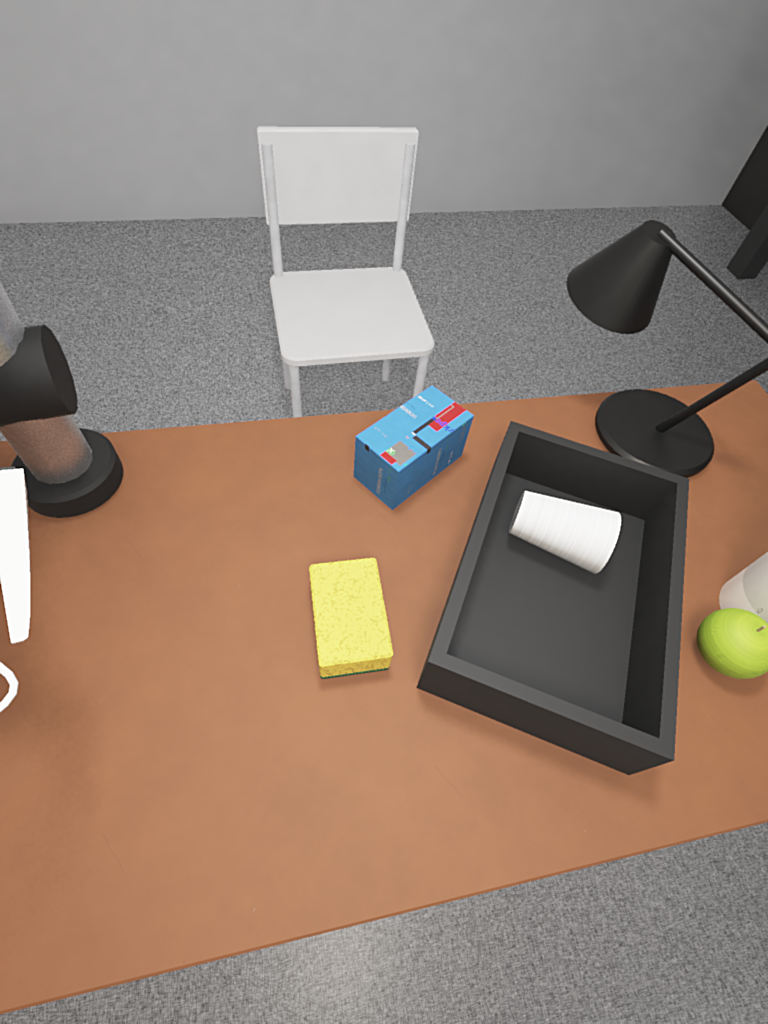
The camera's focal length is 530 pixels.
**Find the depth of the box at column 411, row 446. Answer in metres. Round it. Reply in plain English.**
The box at column 411, row 446 lies at roughly 0.57 meters from the camera.

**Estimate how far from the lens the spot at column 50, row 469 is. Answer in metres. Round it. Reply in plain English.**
From the lens, the spot at column 50, row 469 is about 0.53 meters away.

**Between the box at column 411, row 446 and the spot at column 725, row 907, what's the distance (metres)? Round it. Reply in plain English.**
The actual distance between the box at column 411, row 446 and the spot at column 725, row 907 is close to 1.36 meters.

